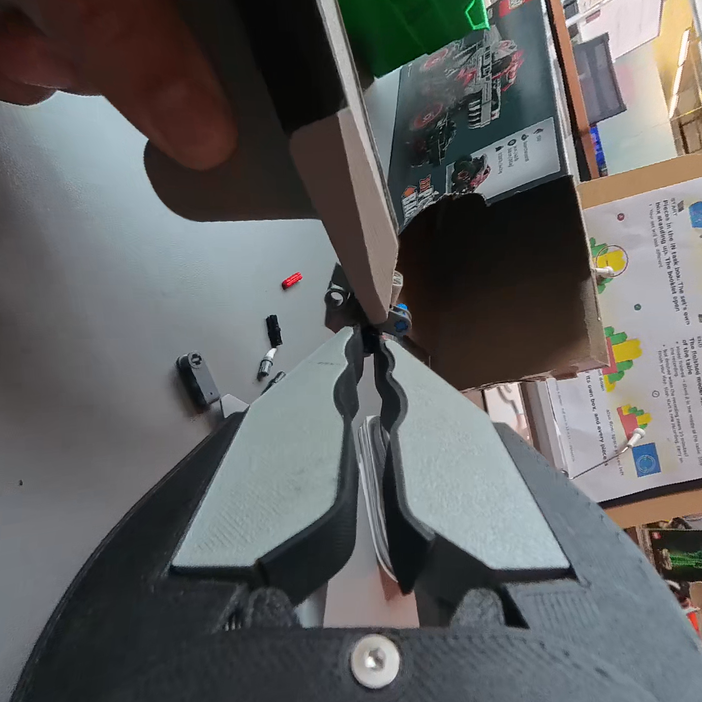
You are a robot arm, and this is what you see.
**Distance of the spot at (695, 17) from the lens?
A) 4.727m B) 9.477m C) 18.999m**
A

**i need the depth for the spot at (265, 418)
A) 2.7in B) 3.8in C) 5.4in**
B

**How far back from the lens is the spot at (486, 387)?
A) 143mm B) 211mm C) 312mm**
C

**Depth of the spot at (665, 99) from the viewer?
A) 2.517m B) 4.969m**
B

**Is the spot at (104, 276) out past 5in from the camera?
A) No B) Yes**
B

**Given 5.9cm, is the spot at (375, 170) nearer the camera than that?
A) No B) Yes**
A

